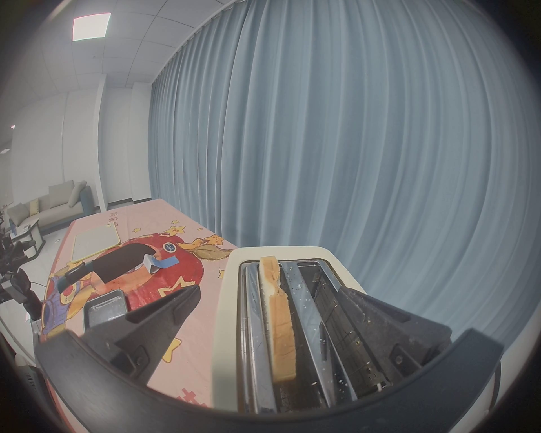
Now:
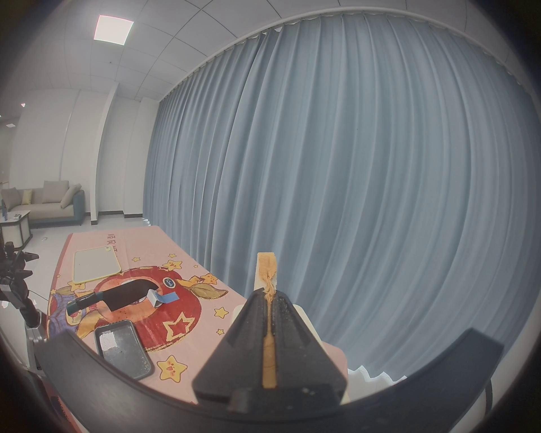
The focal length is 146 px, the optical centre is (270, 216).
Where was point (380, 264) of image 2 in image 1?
[402, 219]
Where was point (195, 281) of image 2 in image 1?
[199, 243]
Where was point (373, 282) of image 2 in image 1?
[396, 241]
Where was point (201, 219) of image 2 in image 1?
[208, 190]
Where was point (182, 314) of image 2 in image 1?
[181, 278]
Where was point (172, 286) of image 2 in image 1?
[173, 250]
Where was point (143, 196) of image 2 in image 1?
[149, 180]
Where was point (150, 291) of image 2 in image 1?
[145, 256]
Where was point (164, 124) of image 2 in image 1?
[159, 104]
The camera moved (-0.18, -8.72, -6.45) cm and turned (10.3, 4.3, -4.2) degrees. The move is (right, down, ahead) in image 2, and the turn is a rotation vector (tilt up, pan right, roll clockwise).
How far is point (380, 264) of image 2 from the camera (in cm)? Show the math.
In image 1: (402, 219)
Lens distortion: too large to triangulate
Depth by eye: about 62.3 cm
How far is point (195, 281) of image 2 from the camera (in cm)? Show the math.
In image 1: (199, 243)
Lens distortion: too large to triangulate
Depth by eye: about 45.6 cm
